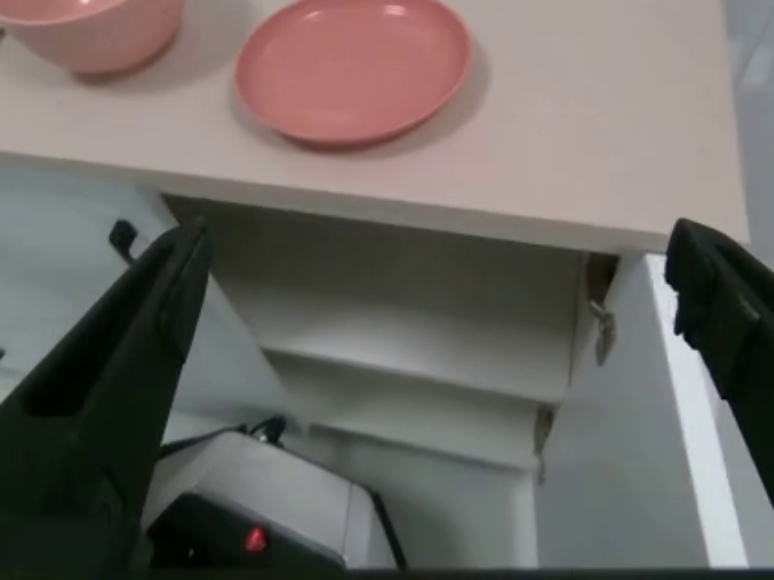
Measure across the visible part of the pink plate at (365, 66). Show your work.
Physical size: about 16.6 cm
Edge pixels: (238, 66), (468, 66)
Size in the image = 468 - 238 = 230 px
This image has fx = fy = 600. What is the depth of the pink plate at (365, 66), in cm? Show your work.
Distance from the camera = focal length * physical size / size in the image = 600 * 16.6 / 230 = 43.3 cm
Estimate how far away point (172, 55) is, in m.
0.470
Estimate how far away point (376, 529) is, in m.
0.822
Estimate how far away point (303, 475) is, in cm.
84.9
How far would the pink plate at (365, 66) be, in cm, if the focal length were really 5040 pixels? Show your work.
Distance from the camera = focal length * physical size / size in the image = 5040 * 16.6 / 230 = 363.8 cm
